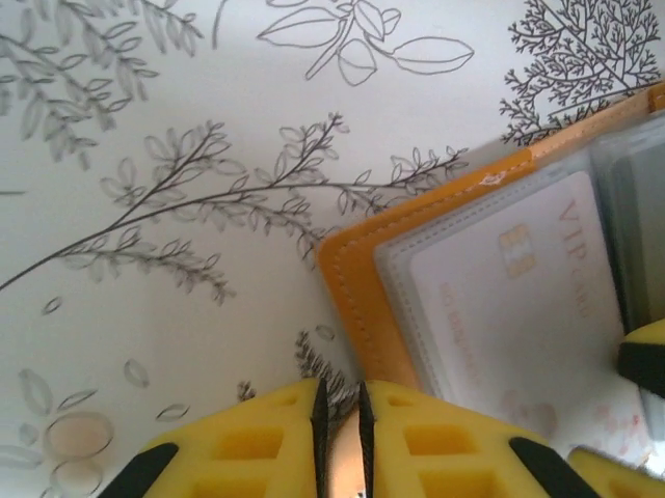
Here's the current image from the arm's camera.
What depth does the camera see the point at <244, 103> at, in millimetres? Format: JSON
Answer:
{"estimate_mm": 86}
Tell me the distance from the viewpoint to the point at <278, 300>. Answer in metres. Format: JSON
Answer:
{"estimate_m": 0.094}
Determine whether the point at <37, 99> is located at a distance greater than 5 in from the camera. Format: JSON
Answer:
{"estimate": false}
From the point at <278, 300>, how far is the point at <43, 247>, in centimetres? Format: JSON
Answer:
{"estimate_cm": 4.9}
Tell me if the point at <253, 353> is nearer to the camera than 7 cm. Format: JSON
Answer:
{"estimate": false}
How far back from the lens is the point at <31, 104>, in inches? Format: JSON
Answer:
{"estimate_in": 3.0}
